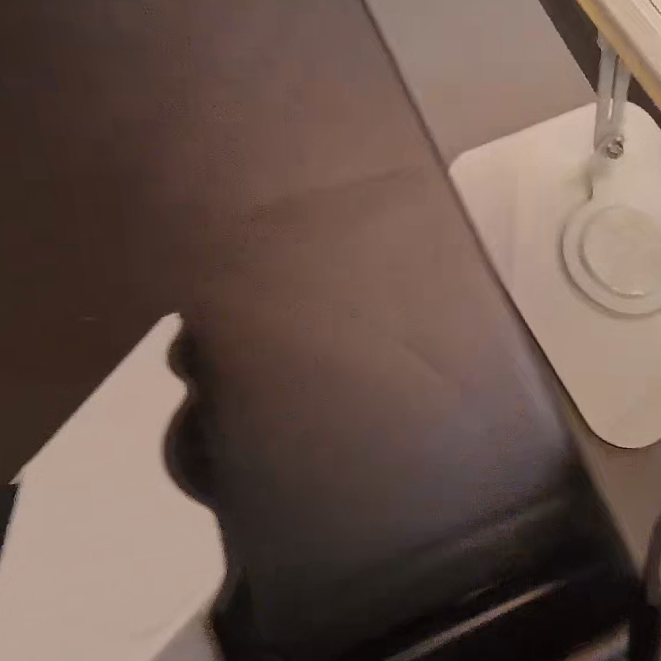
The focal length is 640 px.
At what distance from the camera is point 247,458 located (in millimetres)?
145

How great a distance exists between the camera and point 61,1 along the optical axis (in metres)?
0.196

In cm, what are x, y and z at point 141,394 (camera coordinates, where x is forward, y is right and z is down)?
(10.6, -2.8, 1.1)

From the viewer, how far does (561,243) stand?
0.400 m

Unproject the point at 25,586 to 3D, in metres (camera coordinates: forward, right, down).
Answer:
(0.077, -0.032, 0.029)

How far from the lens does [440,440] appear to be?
144 mm

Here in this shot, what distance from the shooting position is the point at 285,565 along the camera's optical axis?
13.6 centimetres

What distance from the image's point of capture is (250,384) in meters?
0.151

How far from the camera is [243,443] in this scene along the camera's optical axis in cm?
14.6

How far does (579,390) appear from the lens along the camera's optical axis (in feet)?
1.196

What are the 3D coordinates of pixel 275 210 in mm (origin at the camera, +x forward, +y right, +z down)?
(169, -12, -29)

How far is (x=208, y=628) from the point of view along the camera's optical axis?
0.226 ft
